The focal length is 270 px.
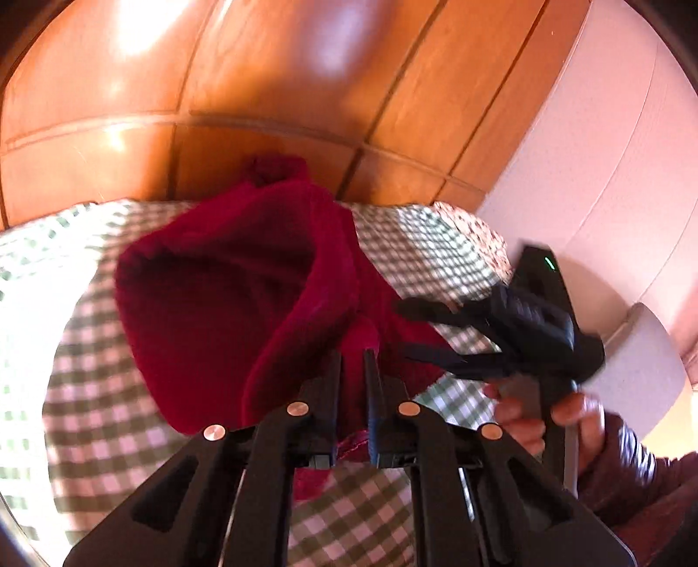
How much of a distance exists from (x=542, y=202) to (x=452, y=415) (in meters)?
0.934

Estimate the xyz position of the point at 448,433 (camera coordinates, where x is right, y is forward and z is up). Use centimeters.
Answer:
(2.8, 6.6, -3.9)

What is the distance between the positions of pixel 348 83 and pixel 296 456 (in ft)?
2.004

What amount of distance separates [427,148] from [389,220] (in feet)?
0.902

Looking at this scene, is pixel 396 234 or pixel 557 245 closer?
pixel 396 234

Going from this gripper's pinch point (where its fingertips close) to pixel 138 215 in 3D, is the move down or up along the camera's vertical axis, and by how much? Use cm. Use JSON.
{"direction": "up", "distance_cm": 16.0}

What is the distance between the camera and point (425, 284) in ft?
1.680

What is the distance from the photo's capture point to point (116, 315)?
0.199 m

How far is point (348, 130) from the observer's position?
533 millimetres

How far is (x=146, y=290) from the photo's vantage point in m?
0.223

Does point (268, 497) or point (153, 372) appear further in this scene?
point (153, 372)

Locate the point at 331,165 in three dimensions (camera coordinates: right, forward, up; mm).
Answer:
(-40, 588, 308)

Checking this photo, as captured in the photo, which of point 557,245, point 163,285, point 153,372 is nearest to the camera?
point 153,372

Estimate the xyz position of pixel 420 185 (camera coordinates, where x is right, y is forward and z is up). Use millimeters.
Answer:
(229, 796, 351)

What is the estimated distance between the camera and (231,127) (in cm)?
39.0

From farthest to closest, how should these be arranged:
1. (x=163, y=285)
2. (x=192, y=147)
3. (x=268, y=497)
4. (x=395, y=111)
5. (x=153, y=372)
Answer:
1. (x=395, y=111)
2. (x=192, y=147)
3. (x=163, y=285)
4. (x=153, y=372)
5. (x=268, y=497)

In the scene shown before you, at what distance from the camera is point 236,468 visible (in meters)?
0.063

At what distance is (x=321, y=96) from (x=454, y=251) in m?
0.535

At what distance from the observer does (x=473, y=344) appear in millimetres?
428

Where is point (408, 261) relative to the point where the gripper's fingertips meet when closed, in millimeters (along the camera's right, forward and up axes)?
(123, 417, 104)

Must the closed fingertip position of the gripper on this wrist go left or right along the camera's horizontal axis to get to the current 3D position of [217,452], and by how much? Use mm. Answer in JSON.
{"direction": "left", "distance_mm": 35}

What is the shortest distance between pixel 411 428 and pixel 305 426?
32 mm

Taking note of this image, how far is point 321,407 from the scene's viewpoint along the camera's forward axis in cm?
8.2

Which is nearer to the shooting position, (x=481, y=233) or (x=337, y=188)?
(x=337, y=188)

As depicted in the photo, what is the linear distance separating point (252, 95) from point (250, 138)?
0.089 metres

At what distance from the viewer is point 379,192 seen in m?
0.734

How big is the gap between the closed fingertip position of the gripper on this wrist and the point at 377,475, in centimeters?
15.2
